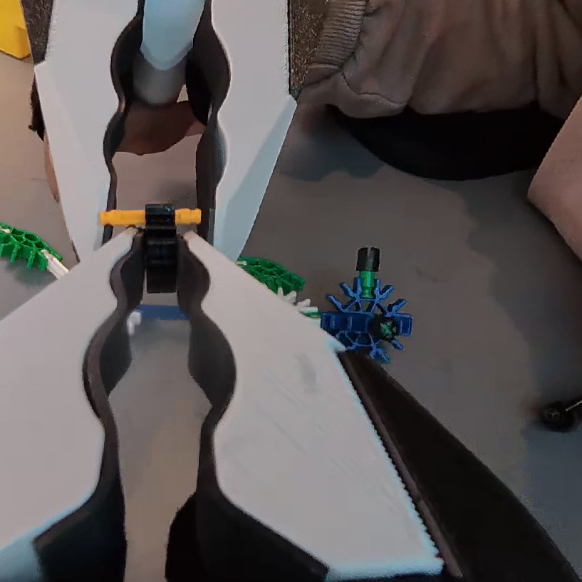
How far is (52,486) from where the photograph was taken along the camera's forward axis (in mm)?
67

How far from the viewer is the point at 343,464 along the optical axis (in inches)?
3.11

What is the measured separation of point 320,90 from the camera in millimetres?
349

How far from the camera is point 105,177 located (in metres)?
0.144

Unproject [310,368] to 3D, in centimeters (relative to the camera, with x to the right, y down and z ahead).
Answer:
(0.2, 1.3, 9.5)

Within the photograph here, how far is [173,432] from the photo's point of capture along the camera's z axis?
0.701ft

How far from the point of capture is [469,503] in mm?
78

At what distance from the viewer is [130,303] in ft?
0.383

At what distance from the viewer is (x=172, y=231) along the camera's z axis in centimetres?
14.1

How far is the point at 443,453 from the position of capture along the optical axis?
84mm
